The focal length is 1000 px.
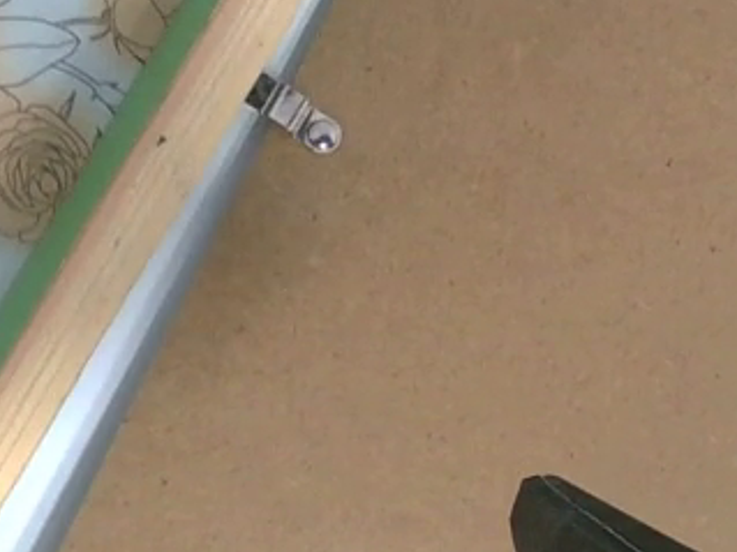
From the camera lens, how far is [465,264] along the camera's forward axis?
21.3cm

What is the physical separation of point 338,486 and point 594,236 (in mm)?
77

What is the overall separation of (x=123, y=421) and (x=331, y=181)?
0.209ft

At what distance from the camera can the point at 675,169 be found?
8.95 inches

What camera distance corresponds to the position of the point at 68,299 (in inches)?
7.44

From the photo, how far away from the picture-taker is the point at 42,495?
0.609ft

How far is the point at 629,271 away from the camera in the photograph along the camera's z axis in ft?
0.739

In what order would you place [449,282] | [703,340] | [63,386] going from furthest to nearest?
[703,340]
[449,282]
[63,386]

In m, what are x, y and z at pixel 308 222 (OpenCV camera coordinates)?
(-0.013, -0.010, 0.202)

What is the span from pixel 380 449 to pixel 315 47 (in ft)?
0.272

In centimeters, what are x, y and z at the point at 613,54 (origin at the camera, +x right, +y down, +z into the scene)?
(5.0, -4.6, 22.1)

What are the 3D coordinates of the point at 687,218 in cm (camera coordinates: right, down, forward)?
(6.9, -1.2, 22.9)

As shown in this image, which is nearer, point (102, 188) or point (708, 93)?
point (102, 188)

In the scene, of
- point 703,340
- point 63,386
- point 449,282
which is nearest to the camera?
point 63,386

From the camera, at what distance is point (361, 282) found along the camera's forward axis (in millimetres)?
205

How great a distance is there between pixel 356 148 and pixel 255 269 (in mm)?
32

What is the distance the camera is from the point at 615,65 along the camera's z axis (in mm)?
222

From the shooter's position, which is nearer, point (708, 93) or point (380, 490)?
point (380, 490)

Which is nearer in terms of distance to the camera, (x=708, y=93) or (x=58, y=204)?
(x=58, y=204)

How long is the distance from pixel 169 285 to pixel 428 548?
80 millimetres

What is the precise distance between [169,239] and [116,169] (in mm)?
18

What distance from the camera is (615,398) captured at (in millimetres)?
227

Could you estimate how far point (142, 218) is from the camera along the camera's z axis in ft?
0.634
